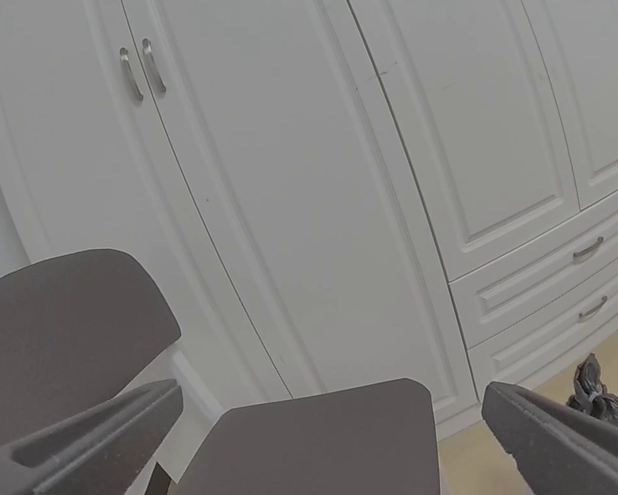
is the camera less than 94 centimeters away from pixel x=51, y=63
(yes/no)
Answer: yes
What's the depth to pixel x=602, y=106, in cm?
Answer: I'd estimate 60.1 centimeters.
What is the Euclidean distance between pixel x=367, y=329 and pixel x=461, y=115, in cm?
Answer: Roughly 47.3 centimeters.
